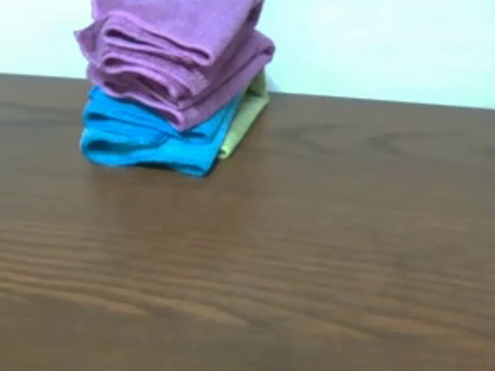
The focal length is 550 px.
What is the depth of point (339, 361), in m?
0.31
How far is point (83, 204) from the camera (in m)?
0.43
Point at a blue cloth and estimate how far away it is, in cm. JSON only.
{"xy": [129, 136], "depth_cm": 45.1}
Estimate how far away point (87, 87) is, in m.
0.60
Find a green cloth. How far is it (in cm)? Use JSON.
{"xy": [250, 109], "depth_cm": 53.8}
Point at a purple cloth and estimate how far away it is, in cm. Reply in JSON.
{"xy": [178, 51], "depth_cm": 40.4}
